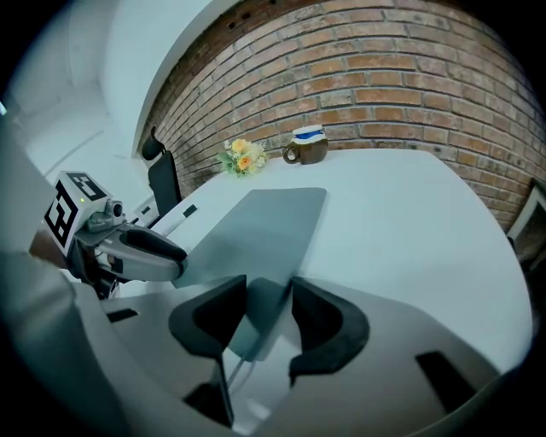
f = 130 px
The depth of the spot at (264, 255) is 12.9 cm.
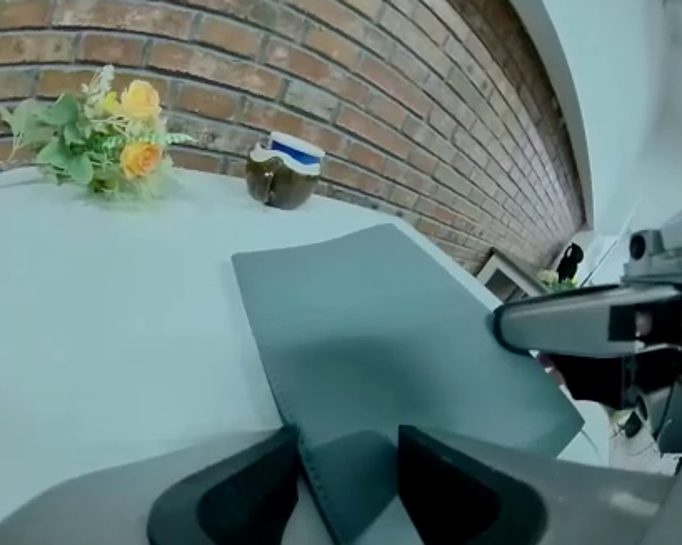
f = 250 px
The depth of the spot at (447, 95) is 57.8 cm.
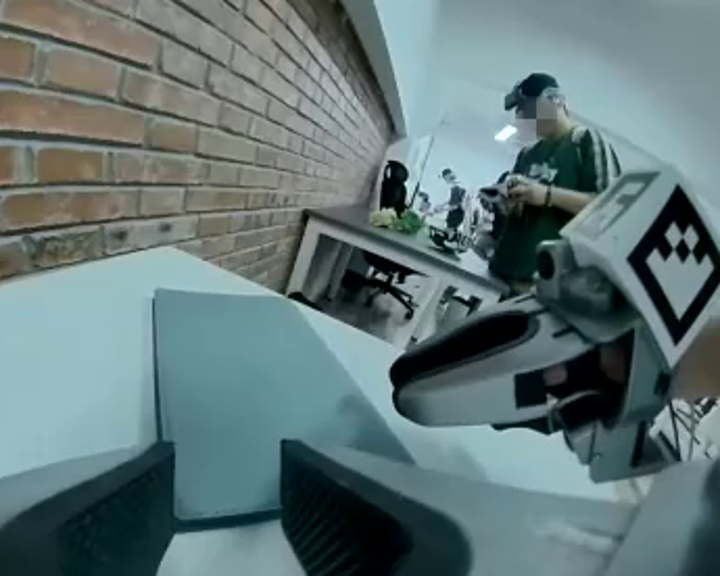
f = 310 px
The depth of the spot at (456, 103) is 310.2 cm.
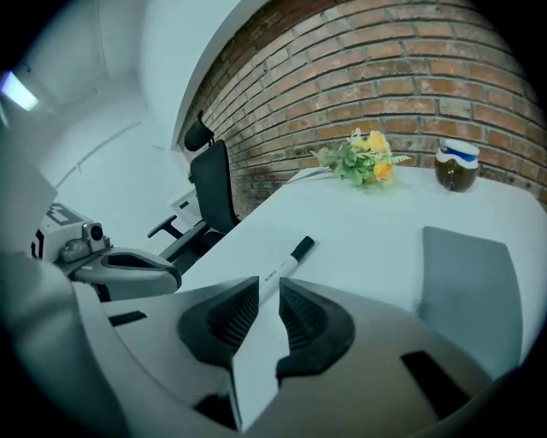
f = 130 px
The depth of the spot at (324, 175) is 34.8 cm.
